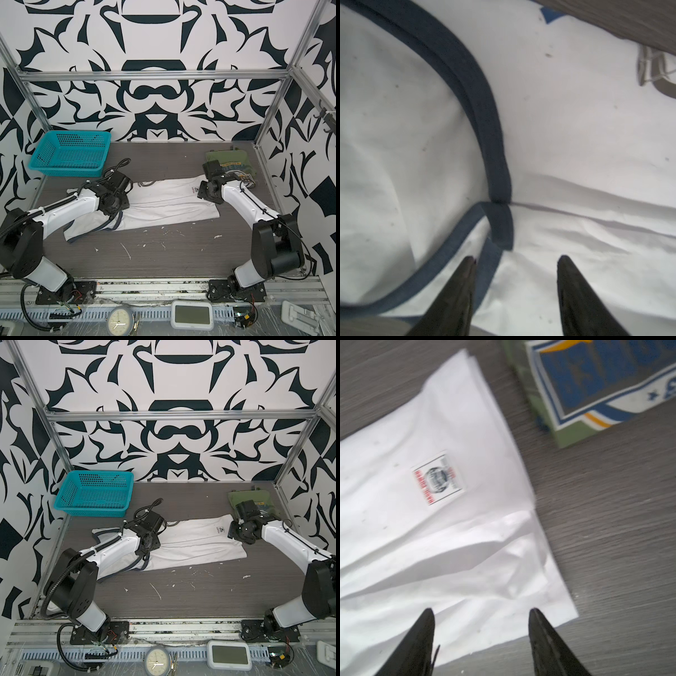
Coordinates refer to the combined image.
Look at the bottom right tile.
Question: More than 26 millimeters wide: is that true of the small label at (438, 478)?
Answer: yes

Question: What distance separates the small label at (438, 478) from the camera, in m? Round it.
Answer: 0.18 meters

